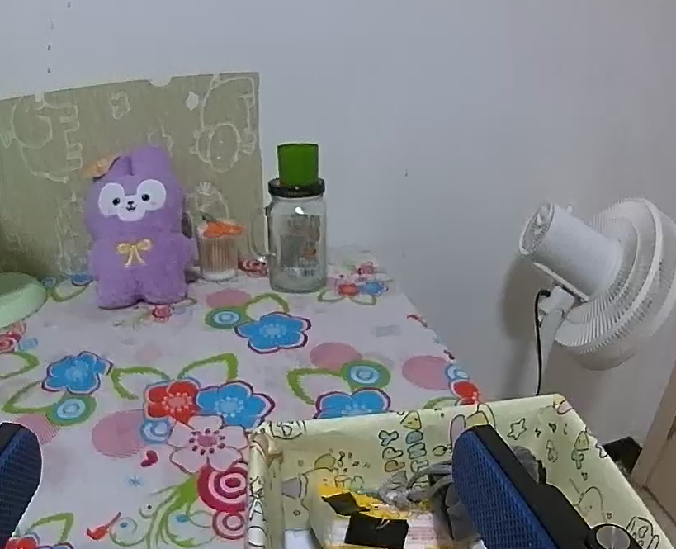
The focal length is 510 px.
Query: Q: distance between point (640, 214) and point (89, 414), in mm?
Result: 802
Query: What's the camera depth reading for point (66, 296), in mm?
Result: 631
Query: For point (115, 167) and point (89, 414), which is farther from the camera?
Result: point (115, 167)
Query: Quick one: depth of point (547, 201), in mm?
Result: 873
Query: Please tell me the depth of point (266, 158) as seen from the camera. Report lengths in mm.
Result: 728
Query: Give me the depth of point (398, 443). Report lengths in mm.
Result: 279
